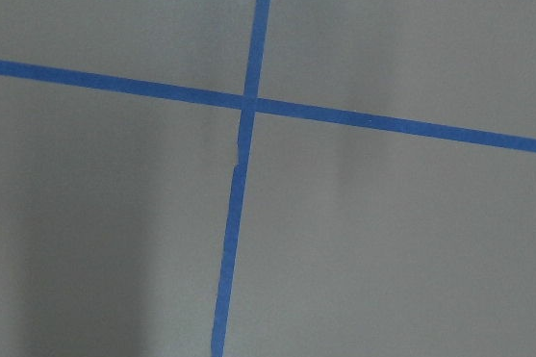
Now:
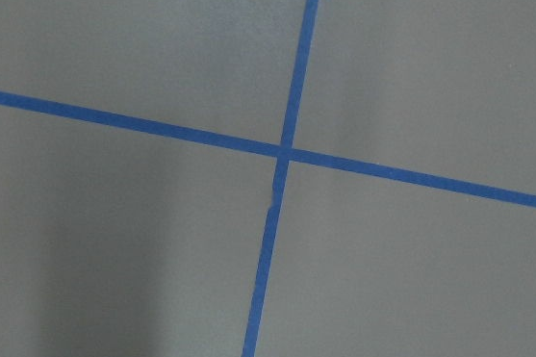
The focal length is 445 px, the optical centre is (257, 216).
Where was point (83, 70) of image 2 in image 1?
[16, 19]
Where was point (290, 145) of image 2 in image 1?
[255, 95]
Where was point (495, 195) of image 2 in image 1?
[486, 142]
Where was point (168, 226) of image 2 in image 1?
[124, 191]
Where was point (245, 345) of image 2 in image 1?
[216, 318]
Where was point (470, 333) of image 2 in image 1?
[461, 294]
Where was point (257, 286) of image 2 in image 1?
[226, 253]
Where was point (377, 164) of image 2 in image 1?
[354, 112]
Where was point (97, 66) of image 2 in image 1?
[32, 14]
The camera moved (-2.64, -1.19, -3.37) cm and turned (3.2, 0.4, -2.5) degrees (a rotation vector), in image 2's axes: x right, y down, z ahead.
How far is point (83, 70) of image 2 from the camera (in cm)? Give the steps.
Match in image 1: (16, 19)
Lens distortion: small
Corrected for the turn = (16, 19) rotated by (-3.2, -0.4, 2.5) degrees = (26, 37)
Disparity in x = 26 - 83 = -57 px
Pixels from centre = 26 - 257 = -231 px
Depth = (focal length * move right - pixels from centre * move ahead) / disparity = (445 * (-2.64) - (-231) * (-3.37)) / (-57) = (-1174.8 - 778.47) / (-57) = -1953.27 / (-57) = 34.3 cm
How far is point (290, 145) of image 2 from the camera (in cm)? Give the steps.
Match in image 1: (255, 95)
Lens distortion: small
Corrected for the turn = (255, 95) rotated by (-3.2, -0.4, 2.5) degrees = (257, 121)
Disparity in x = 257 - 290 = -33 px
Pixels from centre = 257 - 257 = 0 px
Depth = (focal length * move right - pixels from centre * move ahead) / disparity = (445 * (-2.64) - 0 * (-3.37)) / (-33) = (-1174.8 - 0) / (-33) = -1174.8 / (-33) = 35.6 cm
